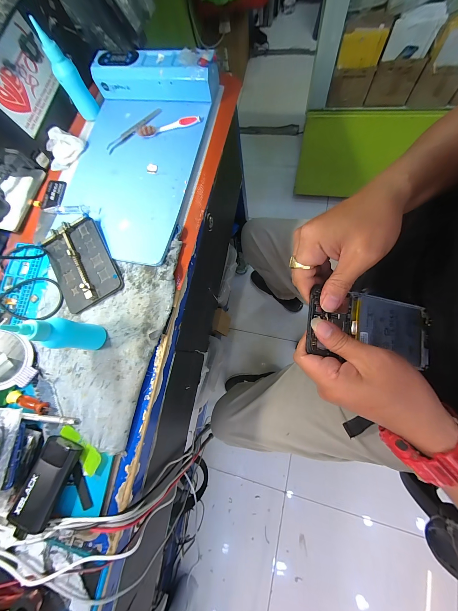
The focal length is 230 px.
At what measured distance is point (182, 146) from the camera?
1.231 feet

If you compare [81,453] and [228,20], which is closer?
[81,453]

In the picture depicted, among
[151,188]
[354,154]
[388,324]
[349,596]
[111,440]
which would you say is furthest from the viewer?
[349,596]

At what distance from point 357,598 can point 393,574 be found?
0.252 meters

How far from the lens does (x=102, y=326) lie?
32.7cm

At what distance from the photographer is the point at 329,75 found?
0.705 metres

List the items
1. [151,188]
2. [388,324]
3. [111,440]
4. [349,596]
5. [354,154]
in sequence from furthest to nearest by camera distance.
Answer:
1. [349,596]
2. [354,154]
3. [151,188]
4. [111,440]
5. [388,324]

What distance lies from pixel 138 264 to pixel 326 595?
1823mm

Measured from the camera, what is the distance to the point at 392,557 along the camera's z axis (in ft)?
4.233

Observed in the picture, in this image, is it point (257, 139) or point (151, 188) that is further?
point (257, 139)

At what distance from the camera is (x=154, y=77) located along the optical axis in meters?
0.367

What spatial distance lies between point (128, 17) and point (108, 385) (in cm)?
82.3

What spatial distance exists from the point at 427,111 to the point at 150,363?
3.633 ft

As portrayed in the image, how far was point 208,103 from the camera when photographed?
382 millimetres

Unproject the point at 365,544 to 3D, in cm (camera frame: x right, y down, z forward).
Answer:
(80.0, 140.5, 133.8)

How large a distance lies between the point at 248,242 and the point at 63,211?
41.2cm

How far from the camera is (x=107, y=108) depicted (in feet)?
1.372

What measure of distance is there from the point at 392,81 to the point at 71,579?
4.100 ft

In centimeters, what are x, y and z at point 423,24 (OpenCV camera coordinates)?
(48.5, -70.3, 56.9)

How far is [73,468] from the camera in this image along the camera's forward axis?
0.289m

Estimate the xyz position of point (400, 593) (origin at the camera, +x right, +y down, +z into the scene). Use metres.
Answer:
(0.875, 1.470, 1.165)

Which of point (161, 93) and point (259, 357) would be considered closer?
point (161, 93)

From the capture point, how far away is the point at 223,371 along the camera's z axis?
107.4 cm
